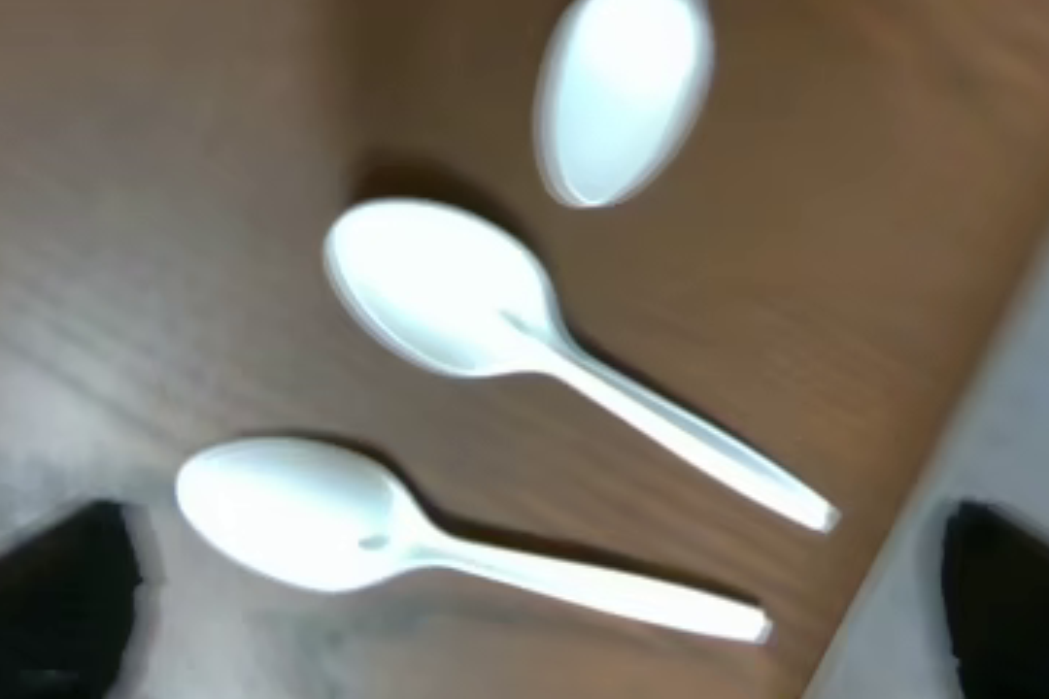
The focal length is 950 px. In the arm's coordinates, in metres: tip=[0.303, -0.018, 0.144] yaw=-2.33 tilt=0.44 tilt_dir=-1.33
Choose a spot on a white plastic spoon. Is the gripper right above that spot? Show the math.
White plastic spoon: at (441, 283)
Spot straight below the gripper: (381, 301)
Gap right in the image ≈ 0.014 m
Gap up in the image ≈ 0.004 m
Image right, in the arm's axes = (cos(yaw), sin(yaw)) = (cos(-2.33), sin(-2.33)) = (-0.688, -0.725)
Image up, in the arm's axes = (-sin(yaw), cos(yaw)) = (0.725, -0.688)
Move = gap right * image right + gap up * image up = 0.014 * (-0.688, -0.725) + 0.004 * (0.725, -0.688) = (-0.007, -0.013) m
Target = tip + move = (0.303, -0.018) + (-0.007, -0.013) = (0.296, -0.031) m
Length of the move = sqrt((-0.007)^2 + (-0.013)^2) = 0.015 m
Lined up (within 0.02 m)? 0.015 < 0.02, so yes
